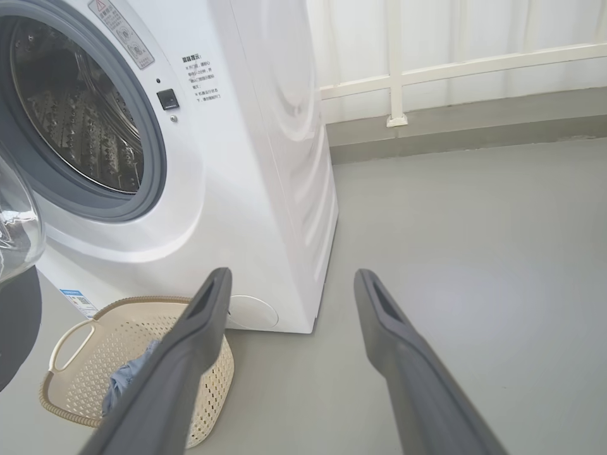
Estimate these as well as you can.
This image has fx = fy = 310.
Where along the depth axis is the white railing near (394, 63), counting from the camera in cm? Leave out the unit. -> 112.7
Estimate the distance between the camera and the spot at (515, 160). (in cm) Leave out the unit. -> 98.5
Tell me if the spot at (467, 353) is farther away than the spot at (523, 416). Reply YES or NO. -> YES
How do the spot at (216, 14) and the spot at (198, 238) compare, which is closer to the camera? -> spot at (216, 14)
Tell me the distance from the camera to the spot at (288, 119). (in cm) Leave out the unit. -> 50.6
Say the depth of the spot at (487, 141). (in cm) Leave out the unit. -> 107.3
